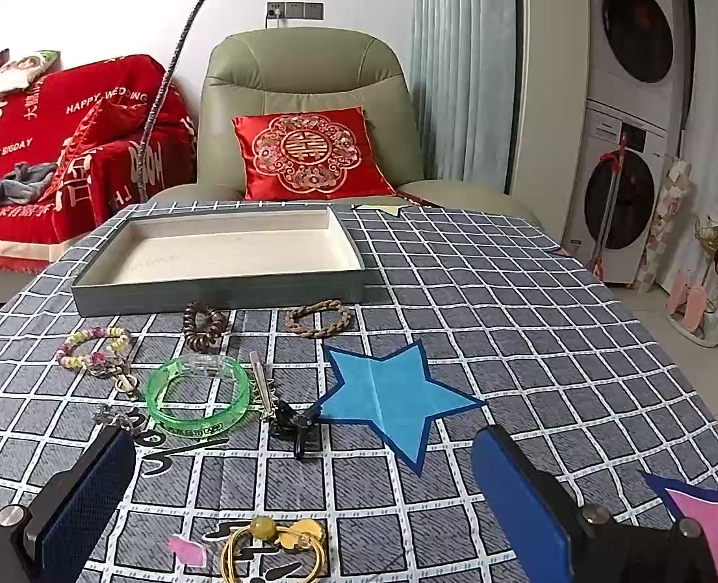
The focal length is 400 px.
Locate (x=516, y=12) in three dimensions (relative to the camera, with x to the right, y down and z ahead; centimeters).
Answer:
(52.7, -86.8, 95.6)

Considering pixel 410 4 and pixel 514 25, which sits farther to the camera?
pixel 410 4

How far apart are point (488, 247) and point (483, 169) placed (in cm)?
74.3

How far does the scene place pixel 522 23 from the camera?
969 mm

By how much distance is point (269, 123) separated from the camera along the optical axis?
1.121 meters

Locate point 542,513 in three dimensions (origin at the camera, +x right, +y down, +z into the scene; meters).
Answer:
(0.041, 0.045, 0.069)

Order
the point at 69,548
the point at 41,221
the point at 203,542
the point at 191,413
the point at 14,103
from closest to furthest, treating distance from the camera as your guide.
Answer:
the point at 69,548, the point at 203,542, the point at 191,413, the point at 41,221, the point at 14,103

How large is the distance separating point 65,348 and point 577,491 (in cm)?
41.2

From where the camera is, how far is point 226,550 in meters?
0.160

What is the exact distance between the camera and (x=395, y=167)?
4.323 ft

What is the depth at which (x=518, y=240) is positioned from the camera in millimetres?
607

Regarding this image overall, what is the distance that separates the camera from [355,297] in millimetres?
387

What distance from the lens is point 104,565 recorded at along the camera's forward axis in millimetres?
137

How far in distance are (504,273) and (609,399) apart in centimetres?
23.2

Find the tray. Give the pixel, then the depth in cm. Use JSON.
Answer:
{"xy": [216, 289], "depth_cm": 34.8}

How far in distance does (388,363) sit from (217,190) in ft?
2.901

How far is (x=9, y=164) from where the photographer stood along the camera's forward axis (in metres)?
1.248

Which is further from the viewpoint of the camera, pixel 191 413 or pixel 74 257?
pixel 74 257
